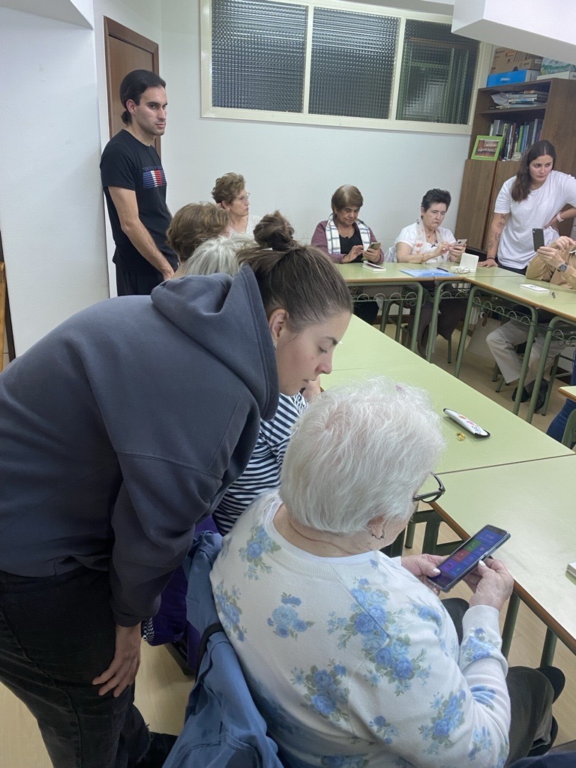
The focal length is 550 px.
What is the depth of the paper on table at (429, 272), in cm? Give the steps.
Edges: (401, 271), (449, 271)
Actual size ≈ 34.1 cm
Size in pixels = 449 - 401 = 48 px
Depth = focal length * actual size / size in pixels = 550 * 34.1 / 48 = 390.7 cm
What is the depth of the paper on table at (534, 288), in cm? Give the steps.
Edges: (520, 284), (550, 292)
Actual size ≈ 20.2 cm
Size in pixels = sqrt((550 - 520)^2 + (292 - 284)^2) = 31 px
Depth = focal length * actual size / size in pixels = 550 * 20.2 / 31 = 358.4 cm
